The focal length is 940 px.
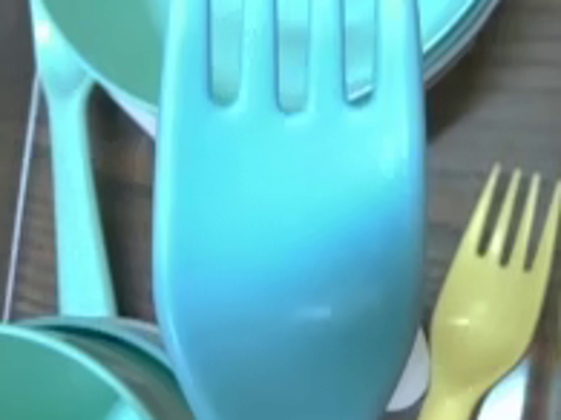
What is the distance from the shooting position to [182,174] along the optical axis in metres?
0.091

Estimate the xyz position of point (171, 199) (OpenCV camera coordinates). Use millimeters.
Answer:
(-11, -1, 91)

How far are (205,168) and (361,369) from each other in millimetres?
25

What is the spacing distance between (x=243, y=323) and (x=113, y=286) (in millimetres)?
193

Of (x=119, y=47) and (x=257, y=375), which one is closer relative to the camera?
(x=257, y=375)

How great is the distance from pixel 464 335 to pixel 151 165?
10.6cm

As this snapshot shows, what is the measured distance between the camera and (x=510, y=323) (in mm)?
231

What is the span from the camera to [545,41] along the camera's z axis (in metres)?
0.250

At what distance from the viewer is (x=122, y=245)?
0.277 m

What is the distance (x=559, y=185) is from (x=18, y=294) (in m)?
0.164

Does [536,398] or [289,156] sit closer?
[289,156]

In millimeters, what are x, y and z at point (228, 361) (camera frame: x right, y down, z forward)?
(-5, 15, 89)

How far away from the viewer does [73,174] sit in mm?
264

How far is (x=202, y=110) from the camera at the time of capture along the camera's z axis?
0.093 metres

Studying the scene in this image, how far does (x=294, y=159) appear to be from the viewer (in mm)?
92

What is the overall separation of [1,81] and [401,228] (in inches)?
9.22

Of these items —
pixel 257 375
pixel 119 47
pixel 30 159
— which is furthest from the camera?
pixel 30 159

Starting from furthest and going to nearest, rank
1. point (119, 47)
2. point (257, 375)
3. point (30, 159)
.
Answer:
point (30, 159)
point (119, 47)
point (257, 375)

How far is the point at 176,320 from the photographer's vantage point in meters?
0.089

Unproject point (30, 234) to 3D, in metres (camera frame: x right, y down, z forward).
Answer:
(-0.078, 0.008, 0.290)

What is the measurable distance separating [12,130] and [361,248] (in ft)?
0.745

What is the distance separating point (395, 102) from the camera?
9.4 centimetres
